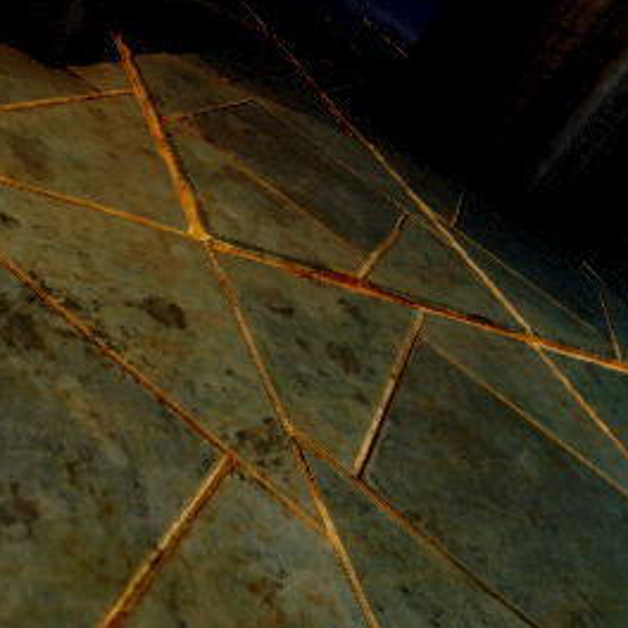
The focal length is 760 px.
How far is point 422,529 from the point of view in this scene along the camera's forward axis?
4.16 ft

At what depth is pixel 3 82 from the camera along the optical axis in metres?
1.57

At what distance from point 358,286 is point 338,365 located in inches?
14.7

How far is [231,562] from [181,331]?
15.6 inches

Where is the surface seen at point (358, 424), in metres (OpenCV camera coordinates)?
(0.07, 0.17, 1.38)

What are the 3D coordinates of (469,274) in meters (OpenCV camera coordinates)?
(0.46, -0.14, 2.35)

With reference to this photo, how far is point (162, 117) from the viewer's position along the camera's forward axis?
6.26ft

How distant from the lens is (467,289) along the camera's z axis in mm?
2231

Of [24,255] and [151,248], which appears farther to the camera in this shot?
[151,248]

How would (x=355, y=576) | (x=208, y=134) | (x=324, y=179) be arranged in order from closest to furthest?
(x=355, y=576), (x=208, y=134), (x=324, y=179)

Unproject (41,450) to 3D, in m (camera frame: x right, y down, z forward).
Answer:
(-0.32, 0.15, 0.90)

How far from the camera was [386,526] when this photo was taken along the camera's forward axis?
1219mm

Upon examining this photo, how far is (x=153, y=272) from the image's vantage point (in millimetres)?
1323

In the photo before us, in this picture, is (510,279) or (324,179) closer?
(324,179)

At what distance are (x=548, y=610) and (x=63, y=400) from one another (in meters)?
0.81

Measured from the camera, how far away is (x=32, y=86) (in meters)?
1.63

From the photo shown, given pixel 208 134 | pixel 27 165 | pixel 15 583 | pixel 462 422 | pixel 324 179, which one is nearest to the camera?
pixel 15 583

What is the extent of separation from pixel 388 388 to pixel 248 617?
0.69m

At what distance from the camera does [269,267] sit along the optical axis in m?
1.64

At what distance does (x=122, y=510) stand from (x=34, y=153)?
0.80 m

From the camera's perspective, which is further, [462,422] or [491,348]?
[491,348]

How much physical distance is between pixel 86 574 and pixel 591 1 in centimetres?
295

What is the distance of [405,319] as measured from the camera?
185 centimetres
